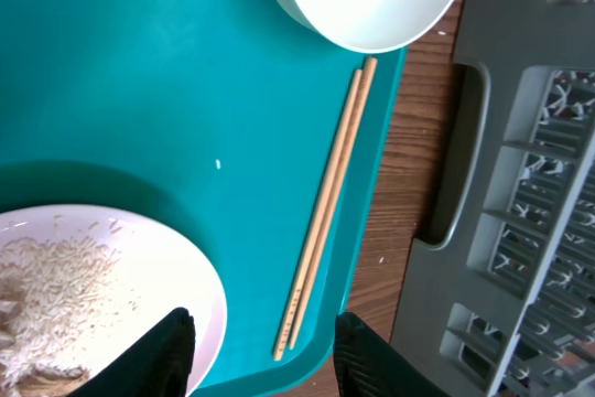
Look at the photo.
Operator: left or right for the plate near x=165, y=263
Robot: left
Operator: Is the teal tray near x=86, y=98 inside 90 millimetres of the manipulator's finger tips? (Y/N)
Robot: N
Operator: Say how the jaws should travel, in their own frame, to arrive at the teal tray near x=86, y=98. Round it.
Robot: left 9 centimetres, up 4 centimetres, forward 11 centimetres
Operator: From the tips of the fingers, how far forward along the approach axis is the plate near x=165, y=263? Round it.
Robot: 11 centimetres
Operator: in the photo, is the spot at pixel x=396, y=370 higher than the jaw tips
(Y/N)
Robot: N
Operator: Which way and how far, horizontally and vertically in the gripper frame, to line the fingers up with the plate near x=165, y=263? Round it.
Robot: left 6 centimetres, down 6 centimetres
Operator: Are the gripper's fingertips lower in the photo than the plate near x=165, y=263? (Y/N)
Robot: Y
